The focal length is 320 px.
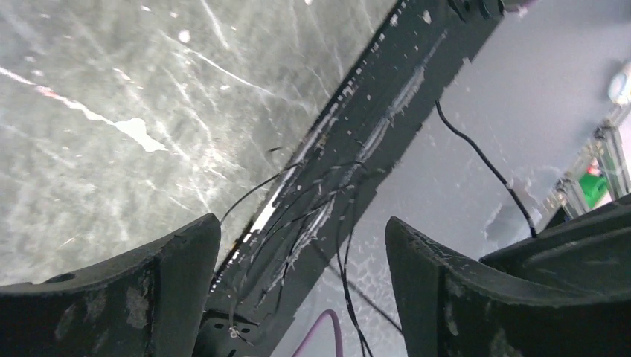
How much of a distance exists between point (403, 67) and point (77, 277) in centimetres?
33.4

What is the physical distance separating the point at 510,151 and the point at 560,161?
0.17 m

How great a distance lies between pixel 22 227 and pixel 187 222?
117 mm

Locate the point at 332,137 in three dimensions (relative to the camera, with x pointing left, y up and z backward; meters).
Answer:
(-0.019, 0.045, -0.332)

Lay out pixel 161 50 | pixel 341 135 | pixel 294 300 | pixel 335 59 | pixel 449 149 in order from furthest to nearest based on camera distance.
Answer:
pixel 449 149 > pixel 294 300 > pixel 341 135 > pixel 335 59 > pixel 161 50

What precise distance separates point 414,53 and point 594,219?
0.29m

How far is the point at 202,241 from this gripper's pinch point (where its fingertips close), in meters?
0.04

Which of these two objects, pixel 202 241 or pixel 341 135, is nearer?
pixel 202 241

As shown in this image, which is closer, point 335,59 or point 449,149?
point 335,59

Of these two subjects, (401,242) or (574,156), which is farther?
(574,156)

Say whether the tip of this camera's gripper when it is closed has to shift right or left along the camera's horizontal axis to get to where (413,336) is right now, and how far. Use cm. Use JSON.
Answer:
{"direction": "right", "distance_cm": 3.9}

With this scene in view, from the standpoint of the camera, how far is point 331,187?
35.4 cm

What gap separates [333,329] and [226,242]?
229mm

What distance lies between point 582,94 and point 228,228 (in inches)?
23.43

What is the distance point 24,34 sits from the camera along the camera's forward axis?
199 millimetres

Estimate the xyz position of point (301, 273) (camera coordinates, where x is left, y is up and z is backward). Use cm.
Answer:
(1.5, -11.0, -38.0)

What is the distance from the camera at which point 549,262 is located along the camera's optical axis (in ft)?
0.30

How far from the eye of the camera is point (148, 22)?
225 millimetres

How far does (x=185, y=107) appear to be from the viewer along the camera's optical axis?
0.845 ft

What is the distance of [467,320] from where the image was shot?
69 millimetres

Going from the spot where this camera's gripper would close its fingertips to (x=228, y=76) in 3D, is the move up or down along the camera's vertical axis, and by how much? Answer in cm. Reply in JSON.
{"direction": "up", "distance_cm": 10.3}

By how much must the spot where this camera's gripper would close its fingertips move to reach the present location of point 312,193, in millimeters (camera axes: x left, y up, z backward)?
(-3, 4, -197)

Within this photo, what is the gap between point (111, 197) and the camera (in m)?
0.26

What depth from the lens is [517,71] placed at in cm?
42.3

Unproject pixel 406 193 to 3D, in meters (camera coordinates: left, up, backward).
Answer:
(-0.118, -0.016, -0.413)

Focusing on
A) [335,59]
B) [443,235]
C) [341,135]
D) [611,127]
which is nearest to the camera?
[335,59]

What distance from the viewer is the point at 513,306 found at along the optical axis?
0.174 feet
